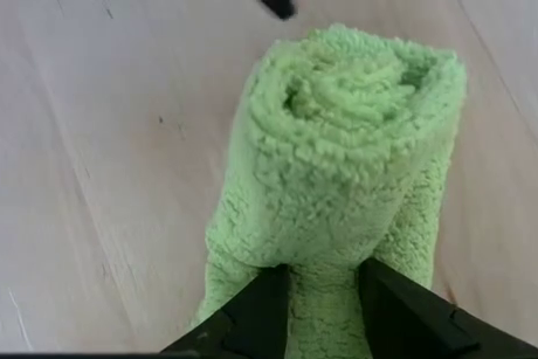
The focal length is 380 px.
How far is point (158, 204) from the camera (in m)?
0.119
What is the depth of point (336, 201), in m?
0.085
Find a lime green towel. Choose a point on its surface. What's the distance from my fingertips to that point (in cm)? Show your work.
Where the fingertips would meet: at (318, 281), depth ~ 11.0 cm
Lime green towel: at (338, 175), depth ~ 8.1 cm
Ahead = object depth - fingertip depth = 8.1 - 11.0 = -2.9 cm
Right of the fingertips ~ 0.2 cm
Down from the fingertips ~ -2.7 cm
Total distance = sqrt(ahead**2 + right**2 + down**2) = sqrt((-2.9)**2 + 0.2**2 + (-2.7)**2) = 4.0 cm
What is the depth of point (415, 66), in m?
0.093
